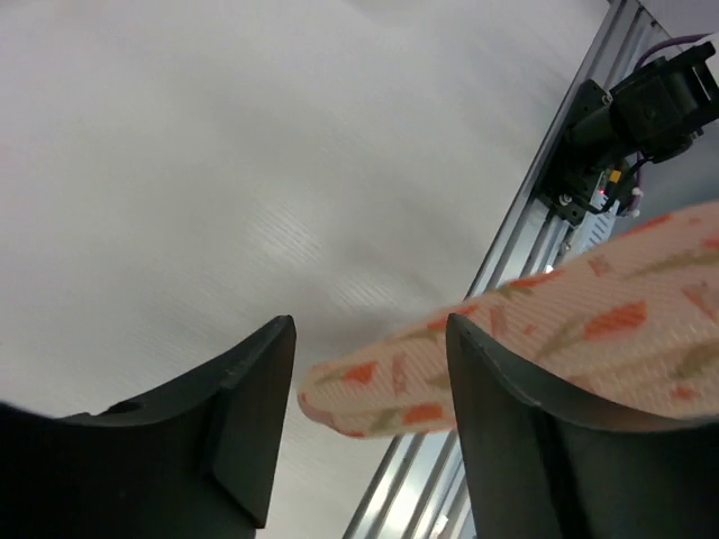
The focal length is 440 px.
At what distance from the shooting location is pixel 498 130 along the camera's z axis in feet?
1.580

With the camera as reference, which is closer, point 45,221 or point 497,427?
point 497,427

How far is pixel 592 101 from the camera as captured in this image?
21.34 inches

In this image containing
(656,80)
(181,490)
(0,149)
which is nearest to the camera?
(181,490)

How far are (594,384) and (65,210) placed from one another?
33.8 cm

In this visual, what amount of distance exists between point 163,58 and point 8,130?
0.401ft

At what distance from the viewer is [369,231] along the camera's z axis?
39.3 centimetres

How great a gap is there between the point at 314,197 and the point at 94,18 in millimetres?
214

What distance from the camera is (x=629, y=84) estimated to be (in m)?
0.417

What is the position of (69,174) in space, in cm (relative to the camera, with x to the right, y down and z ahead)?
(-20.9, -6.8, 30.6)

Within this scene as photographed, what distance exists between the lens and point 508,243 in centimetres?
45.7

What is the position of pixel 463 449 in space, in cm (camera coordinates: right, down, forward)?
(2.7, 5.0, 12.2)

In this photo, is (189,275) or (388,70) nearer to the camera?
(189,275)

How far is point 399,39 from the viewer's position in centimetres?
45.0

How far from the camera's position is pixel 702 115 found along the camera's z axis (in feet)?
1.255

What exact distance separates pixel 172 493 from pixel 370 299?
320mm

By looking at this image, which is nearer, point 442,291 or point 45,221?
point 45,221

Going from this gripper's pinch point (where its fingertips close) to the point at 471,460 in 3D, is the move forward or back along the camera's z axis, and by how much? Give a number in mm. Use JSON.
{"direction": "back", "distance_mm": 37}

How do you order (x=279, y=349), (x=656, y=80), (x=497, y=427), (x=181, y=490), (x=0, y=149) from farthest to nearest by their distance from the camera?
(x=656, y=80) > (x=0, y=149) > (x=279, y=349) > (x=497, y=427) > (x=181, y=490)

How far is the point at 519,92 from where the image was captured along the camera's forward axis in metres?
0.507

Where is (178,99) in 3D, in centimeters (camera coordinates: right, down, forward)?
(-14.9, -13.6, 34.7)

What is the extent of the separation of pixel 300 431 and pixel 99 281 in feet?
0.595

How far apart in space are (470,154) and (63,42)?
1.192ft

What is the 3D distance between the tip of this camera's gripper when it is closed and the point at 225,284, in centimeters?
21.5

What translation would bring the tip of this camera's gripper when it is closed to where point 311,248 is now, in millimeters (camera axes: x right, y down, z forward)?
(-46, -37, 219)

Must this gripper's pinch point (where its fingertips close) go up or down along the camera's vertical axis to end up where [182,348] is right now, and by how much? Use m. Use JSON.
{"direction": "down", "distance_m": 0.037}

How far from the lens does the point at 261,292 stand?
1.131ft
